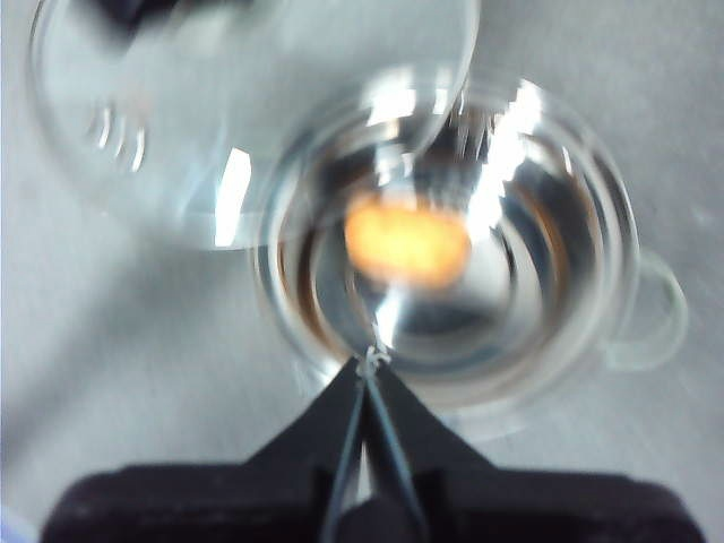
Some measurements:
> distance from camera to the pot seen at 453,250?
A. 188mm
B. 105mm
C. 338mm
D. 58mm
C
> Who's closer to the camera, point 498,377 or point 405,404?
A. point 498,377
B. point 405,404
B
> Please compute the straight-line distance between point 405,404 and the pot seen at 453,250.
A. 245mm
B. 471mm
A
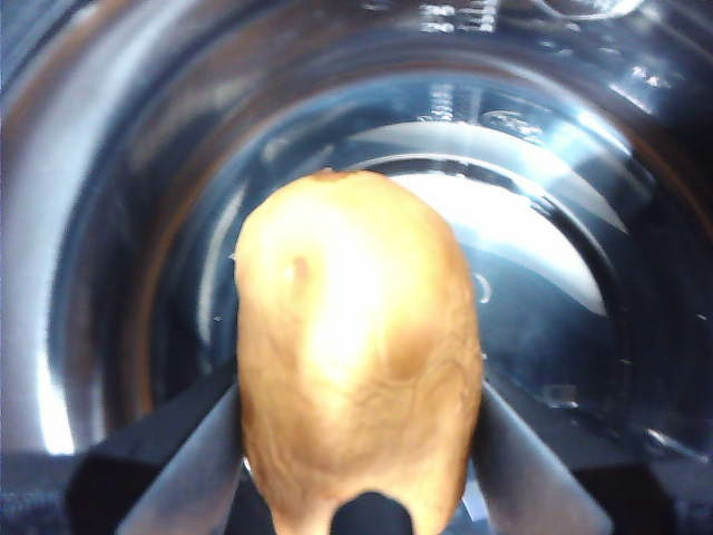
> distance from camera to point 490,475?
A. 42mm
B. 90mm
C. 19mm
B
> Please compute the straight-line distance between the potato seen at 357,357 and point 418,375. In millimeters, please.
12mm
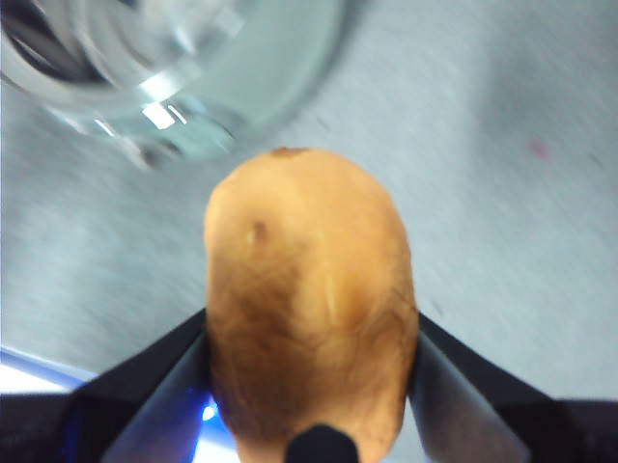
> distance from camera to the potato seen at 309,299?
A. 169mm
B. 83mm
B
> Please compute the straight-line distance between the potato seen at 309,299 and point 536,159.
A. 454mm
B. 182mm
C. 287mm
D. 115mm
C
